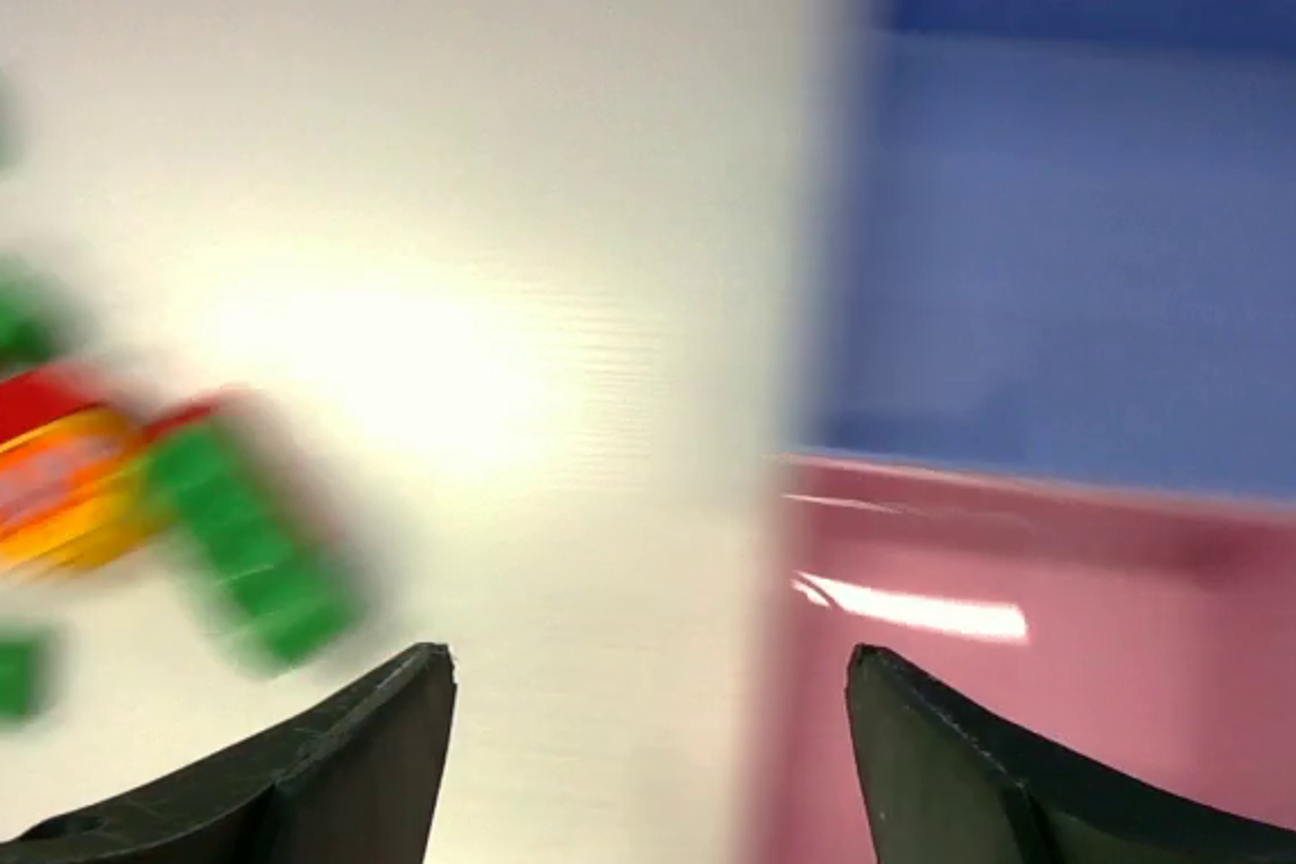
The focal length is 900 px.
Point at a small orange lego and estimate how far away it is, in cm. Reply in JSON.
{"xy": [44, 464], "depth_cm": 28.0}
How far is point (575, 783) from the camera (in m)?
0.297
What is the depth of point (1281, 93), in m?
0.292
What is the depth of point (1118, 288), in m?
0.294
